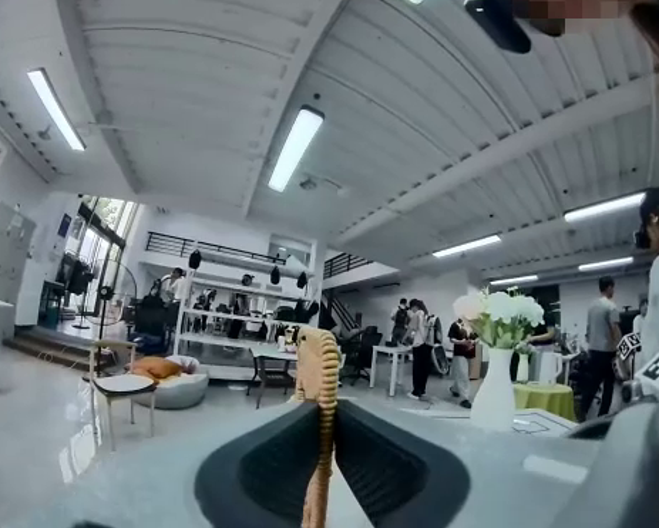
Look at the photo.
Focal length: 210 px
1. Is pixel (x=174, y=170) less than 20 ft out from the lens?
Yes
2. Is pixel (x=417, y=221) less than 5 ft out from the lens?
No
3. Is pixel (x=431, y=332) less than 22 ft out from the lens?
Yes
